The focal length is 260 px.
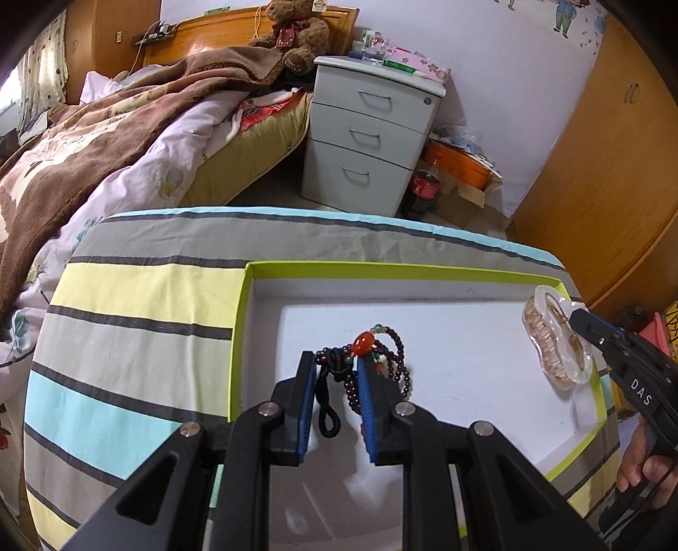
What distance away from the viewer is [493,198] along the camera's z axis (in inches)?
44.89

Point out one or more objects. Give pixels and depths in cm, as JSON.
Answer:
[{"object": "striped cloth", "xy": [140, 296], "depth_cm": 14.3}, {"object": "orange bead", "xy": [364, 341], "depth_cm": 11.9}]

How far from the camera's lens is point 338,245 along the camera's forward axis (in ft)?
0.65

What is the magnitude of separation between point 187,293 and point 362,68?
78.7 centimetres

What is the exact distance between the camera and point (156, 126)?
1.203 ft

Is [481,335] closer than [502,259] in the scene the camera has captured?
Yes

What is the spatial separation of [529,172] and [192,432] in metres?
1.49

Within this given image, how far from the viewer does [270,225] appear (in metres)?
0.20

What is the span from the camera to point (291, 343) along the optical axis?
146 millimetres

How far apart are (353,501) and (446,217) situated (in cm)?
119.9

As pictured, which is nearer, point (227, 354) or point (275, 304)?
point (227, 354)

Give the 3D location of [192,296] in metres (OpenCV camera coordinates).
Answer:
(-0.093, 0.003, 0.151)

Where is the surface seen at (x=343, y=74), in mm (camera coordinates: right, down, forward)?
(24, -652, 583)

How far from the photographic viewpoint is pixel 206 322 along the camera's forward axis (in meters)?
0.14

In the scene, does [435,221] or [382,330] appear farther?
[435,221]

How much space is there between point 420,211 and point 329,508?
3.492ft

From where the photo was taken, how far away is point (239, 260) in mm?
174

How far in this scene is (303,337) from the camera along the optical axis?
14.9 centimetres
